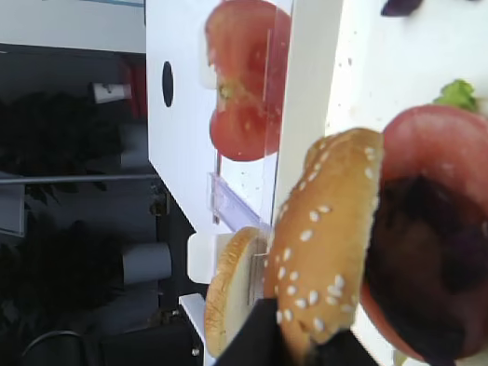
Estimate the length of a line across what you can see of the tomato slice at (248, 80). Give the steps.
Physical span ≈ 3.9 cm
Opposite edges: (218, 80), (285, 80)
Span in the image = 285 - 218 = 67 px
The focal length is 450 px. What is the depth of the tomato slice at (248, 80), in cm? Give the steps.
Distance from the camera = focal length * physical span / span in the image = 450 * 3.9 / 67 = 26.2 cm
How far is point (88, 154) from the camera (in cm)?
305.3
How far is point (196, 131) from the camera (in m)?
0.50
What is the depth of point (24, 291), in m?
3.31
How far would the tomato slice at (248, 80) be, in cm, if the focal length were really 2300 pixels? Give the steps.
Distance from the camera = focal length * physical span / span in the image = 2300 * 3.9 / 67 = 133.9 cm
